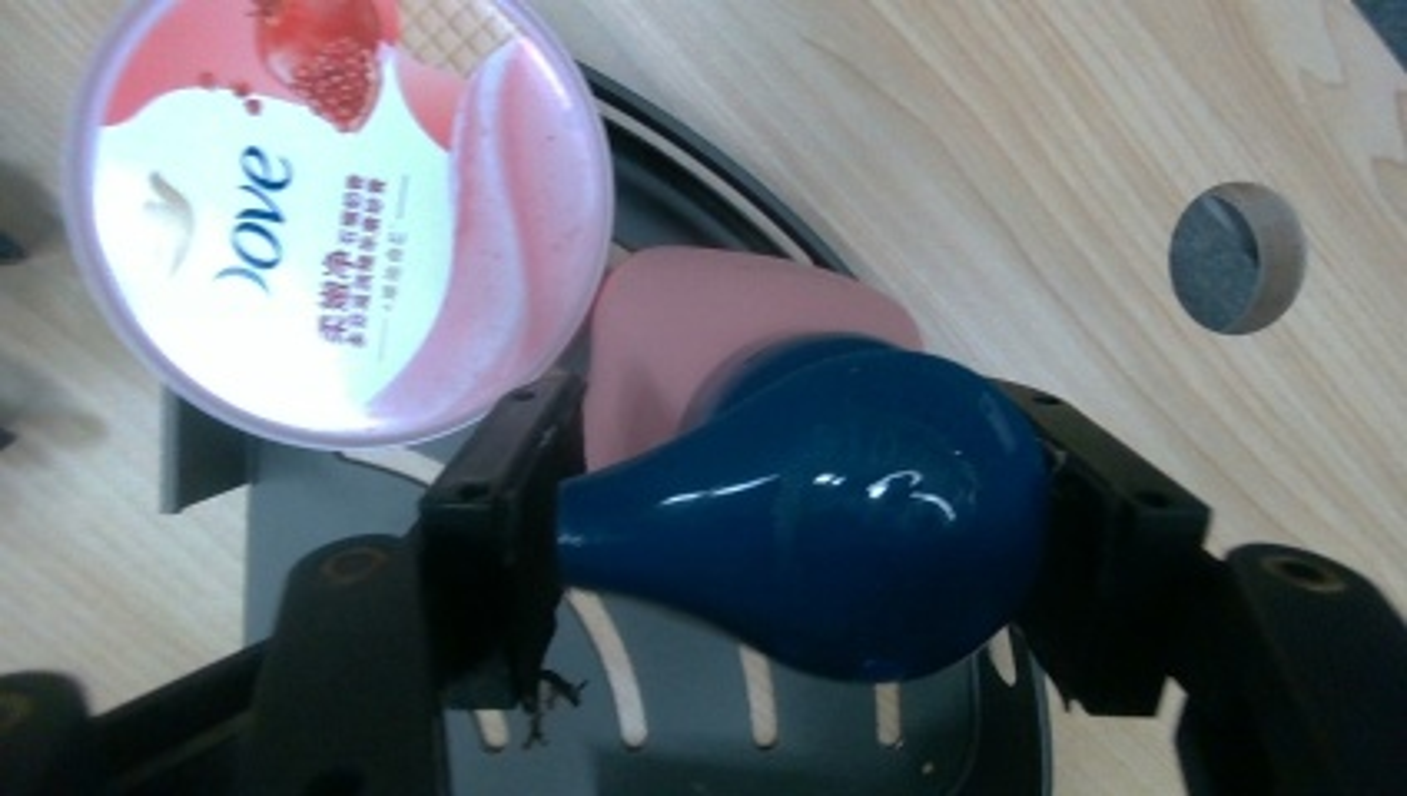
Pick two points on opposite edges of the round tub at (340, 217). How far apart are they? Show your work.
True span ≈ 9.5 cm
Edge pixels: (68, 225), (608, 225)
Span in pixels = 608 - 68 = 540 px
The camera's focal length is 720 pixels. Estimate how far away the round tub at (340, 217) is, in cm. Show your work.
Distance = focal length × true span / span in pixels = 720 × 9.5 / 540 = 12.7 cm
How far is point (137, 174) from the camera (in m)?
0.126
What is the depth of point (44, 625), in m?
0.197
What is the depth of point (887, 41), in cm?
21.7
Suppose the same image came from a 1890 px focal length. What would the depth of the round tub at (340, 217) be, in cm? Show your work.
Distance = focal length × true span / span in pixels = 1890 × 9.5 / 540 = 33.2 cm
